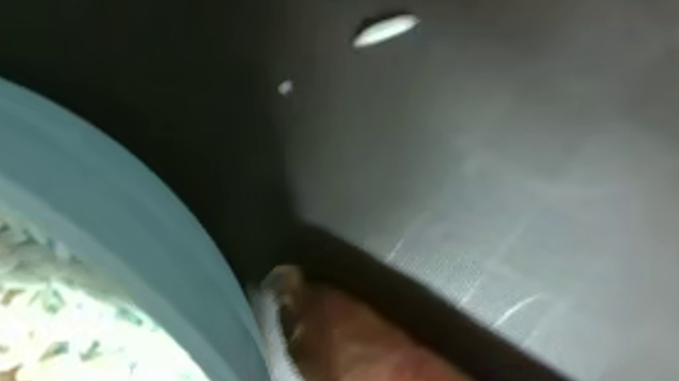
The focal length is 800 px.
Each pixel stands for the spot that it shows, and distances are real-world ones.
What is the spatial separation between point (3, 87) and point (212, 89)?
0.024m

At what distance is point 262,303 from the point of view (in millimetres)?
106

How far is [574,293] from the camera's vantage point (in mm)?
114

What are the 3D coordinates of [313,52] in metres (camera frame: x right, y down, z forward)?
(-0.003, -0.016, 0.095)

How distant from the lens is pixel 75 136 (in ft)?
0.290

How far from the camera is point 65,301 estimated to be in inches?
3.82

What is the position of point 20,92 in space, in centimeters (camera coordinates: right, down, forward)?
(-3.7, -1.2, 9.1)

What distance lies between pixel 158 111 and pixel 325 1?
0.024 metres

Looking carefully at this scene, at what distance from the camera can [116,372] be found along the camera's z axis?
0.334 feet

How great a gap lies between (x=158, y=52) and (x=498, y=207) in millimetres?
48

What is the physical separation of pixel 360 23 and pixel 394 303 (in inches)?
1.57

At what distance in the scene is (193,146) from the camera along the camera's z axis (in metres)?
0.099

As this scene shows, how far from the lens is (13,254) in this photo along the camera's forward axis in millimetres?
94

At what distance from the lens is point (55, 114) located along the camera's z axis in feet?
0.297

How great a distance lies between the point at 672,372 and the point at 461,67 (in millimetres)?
60

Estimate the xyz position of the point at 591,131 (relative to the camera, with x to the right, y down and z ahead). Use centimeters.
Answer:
(3.2, -0.8, 10.3)

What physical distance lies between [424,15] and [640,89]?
2.9cm

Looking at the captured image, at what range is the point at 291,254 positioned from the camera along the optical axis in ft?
0.351
